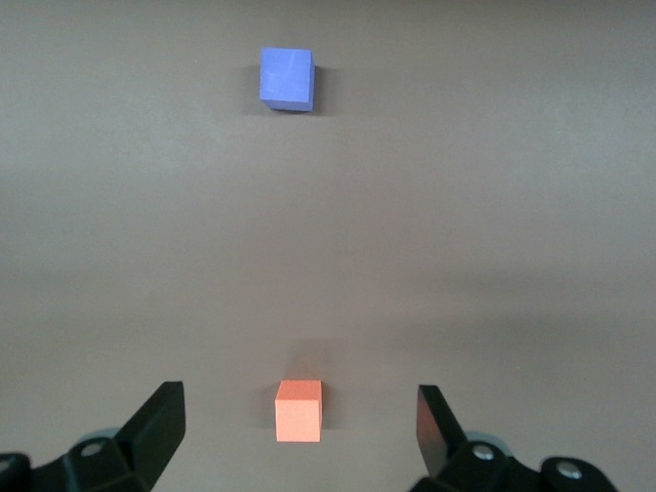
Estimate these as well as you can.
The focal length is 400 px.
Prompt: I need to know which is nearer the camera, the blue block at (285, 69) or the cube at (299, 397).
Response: The blue block.

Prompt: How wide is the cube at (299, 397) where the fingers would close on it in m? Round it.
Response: 0.06 m.

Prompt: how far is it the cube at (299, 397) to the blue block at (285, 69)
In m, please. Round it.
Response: 0.43 m.

